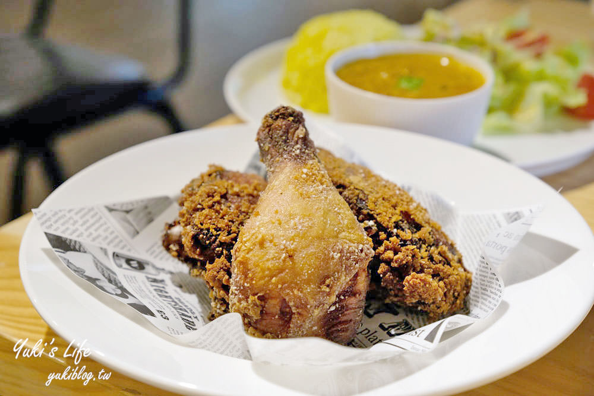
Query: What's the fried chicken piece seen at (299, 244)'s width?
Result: Roughly 0.056m
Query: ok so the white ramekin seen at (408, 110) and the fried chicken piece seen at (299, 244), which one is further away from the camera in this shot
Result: The white ramekin
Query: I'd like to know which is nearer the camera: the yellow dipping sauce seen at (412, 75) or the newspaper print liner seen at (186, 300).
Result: The newspaper print liner
